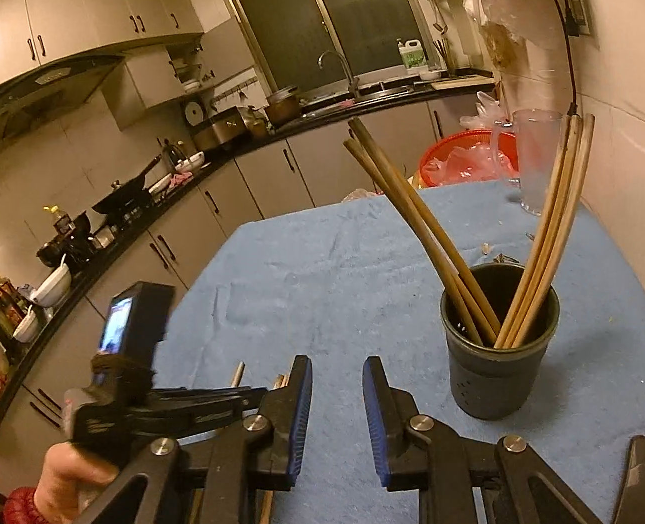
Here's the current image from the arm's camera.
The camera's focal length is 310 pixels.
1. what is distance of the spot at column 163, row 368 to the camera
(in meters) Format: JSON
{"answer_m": 0.39}
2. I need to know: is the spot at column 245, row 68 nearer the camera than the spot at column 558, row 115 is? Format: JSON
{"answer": false}
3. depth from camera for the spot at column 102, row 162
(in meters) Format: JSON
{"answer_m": 1.33}
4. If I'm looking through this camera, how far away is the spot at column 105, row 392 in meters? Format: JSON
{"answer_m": 0.14}
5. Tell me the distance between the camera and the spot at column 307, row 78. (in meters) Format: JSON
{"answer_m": 1.83}
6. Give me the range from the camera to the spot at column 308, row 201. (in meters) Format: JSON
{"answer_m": 1.72}
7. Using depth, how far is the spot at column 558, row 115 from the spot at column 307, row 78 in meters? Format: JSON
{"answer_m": 1.92}
